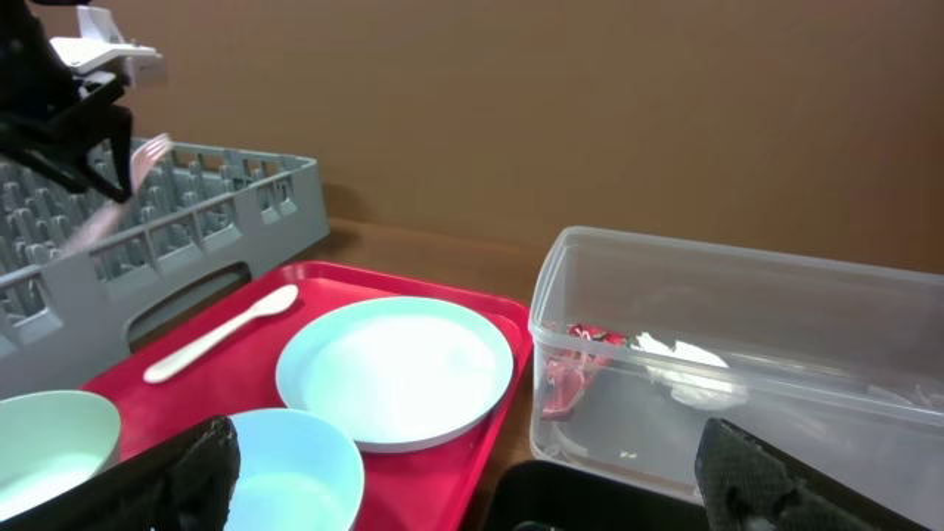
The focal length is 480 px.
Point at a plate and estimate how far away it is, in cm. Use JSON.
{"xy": [398, 366], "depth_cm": 39.9}
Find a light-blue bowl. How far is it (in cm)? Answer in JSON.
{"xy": [300, 486], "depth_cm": 28.3}
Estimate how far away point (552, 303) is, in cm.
33.8
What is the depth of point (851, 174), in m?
0.490
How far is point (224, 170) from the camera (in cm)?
67.5
